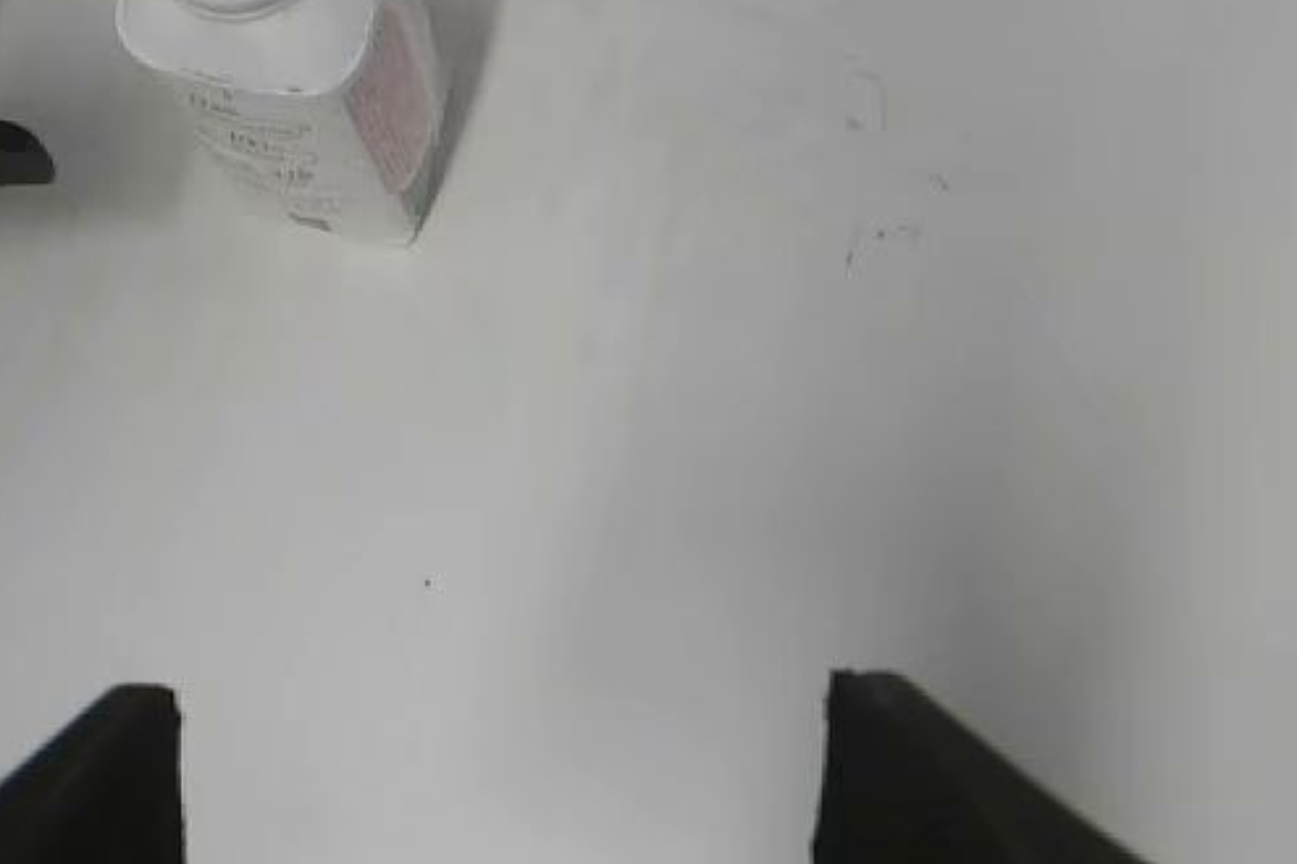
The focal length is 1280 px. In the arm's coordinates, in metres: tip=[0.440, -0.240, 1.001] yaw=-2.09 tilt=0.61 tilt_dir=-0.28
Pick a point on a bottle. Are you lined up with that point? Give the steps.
Bottle: at (290, 32)
Spot straight below the gripper: (623, 735)
Gap right in the picture ≈ -0.062 m
Gap up in the picture ≈ 0.149 m
Picture right, in the arm's axes = (cos(yaw), sin(yaw)) = (cos(-2.09), sin(-2.09)) = (-0.496, -0.868)
Picture up, in the arm's axes = (-sin(yaw), cos(yaw)) = (0.868, -0.496)
Move = gap right × picture right + gap up × picture up = -0.062 × (-0.496, -0.868) + 0.149 × (0.868, -0.496) = (0.160, -0.020) m
New position = tip + move = (0.440, -0.240) + (0.160, -0.020) = (0.600, -0.260) m
Length of the move = √(0.160² + (-0.020)²) = 0.161 m
Lined up (within 0.02 m)? 0.161 ≥ 0.02, so no
